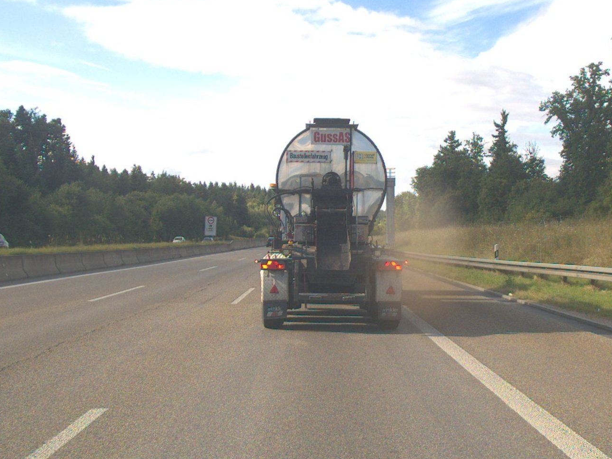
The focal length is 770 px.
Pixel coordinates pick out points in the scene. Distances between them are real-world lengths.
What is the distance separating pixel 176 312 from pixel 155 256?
34.2 metres

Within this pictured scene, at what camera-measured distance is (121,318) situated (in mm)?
14953

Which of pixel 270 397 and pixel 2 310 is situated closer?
pixel 270 397

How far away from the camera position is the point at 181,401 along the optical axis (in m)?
7.30

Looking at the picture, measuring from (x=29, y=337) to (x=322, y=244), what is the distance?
4.92 m

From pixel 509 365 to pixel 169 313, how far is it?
335 inches

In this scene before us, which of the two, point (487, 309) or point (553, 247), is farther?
point (553, 247)

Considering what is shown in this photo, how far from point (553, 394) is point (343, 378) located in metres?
2.28

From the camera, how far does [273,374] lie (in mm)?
8818

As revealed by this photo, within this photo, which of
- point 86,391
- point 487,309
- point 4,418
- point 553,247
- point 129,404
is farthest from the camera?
point 553,247

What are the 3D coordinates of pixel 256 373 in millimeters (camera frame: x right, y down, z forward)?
(-575, 1614, 9055)

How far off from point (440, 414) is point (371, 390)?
121 cm

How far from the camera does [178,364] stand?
9.60 m

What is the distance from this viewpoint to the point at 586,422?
21.3 feet

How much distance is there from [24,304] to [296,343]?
29.2 ft

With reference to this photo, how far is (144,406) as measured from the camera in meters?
7.04

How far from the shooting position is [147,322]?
14290 millimetres

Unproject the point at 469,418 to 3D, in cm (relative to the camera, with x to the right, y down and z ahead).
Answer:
(143, 159, 669)

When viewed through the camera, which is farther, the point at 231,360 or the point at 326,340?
the point at 326,340

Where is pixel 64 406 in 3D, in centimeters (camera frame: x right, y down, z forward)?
(-220, 154, 706)

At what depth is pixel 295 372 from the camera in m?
9.01

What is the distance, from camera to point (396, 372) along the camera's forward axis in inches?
355

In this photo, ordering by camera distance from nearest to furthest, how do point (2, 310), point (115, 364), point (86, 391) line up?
point (86, 391) → point (115, 364) → point (2, 310)
